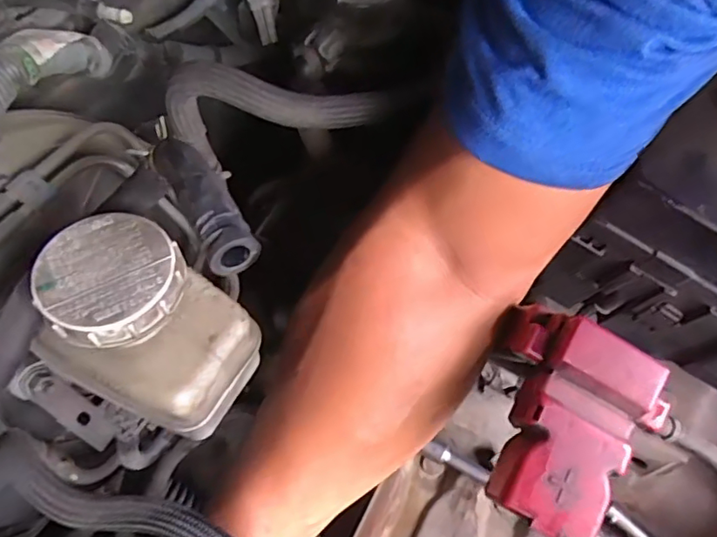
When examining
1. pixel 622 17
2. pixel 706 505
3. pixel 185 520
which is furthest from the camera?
pixel 706 505

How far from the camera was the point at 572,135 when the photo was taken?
213 mm

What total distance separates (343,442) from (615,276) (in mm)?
181

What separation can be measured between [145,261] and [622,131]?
19.2 centimetres

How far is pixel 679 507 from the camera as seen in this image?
42.9cm

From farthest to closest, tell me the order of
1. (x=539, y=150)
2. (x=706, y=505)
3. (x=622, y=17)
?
(x=706, y=505), (x=539, y=150), (x=622, y=17)

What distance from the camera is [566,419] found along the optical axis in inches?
10.20

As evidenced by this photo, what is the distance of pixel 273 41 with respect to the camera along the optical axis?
0.385 meters

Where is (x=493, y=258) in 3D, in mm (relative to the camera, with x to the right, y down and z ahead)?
(65, -5, 268)

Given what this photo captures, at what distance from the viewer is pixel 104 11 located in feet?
0.876

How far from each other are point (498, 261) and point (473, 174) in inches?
1.93

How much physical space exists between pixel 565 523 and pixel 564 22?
0.681ft

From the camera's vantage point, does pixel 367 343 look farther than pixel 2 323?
Yes

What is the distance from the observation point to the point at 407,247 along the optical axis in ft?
0.905

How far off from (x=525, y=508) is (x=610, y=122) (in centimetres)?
16.8

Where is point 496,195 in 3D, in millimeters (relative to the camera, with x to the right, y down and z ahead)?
(61, -32, 248)

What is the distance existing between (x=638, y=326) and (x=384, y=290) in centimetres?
18.1

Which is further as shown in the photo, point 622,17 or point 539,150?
point 539,150

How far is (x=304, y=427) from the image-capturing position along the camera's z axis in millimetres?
291

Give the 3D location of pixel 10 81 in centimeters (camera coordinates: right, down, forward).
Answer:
(-15.7, -8.4, 25.3)

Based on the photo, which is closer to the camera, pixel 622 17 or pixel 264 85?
pixel 622 17

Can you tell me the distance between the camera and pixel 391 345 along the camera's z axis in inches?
11.17

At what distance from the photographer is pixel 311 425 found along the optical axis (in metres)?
0.290
